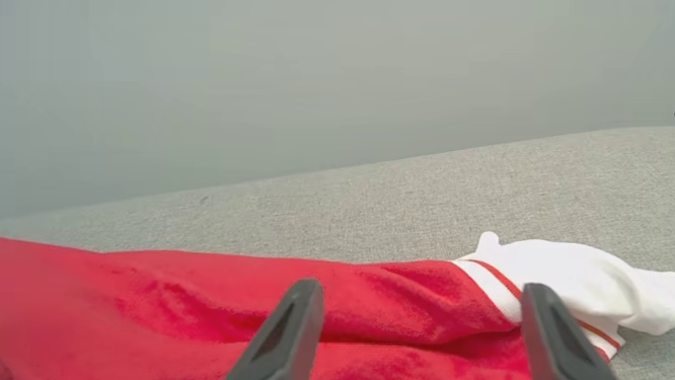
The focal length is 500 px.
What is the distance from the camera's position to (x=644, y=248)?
274mm

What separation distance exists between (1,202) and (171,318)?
655 millimetres

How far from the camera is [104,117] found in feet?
2.189

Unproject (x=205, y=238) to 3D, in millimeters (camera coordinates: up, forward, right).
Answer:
(-36, 367, -93)

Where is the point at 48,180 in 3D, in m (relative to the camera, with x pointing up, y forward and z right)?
(0.010, 0.732, -0.391)

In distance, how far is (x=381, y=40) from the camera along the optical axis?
0.577 meters

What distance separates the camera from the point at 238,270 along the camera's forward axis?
0.854 feet

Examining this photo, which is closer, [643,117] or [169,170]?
[643,117]

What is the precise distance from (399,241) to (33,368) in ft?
0.663

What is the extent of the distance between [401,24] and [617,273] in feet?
1.386

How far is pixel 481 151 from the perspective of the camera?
43.4 cm

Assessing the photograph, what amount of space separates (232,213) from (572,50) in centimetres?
42.4

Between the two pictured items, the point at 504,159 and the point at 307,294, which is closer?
the point at 307,294

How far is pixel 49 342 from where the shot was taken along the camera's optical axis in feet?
0.698

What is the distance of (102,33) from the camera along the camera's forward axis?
0.609 metres

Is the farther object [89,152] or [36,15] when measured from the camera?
[89,152]

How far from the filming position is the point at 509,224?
1.034 ft

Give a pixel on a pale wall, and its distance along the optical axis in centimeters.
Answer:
(261,19), 58.0 centimeters
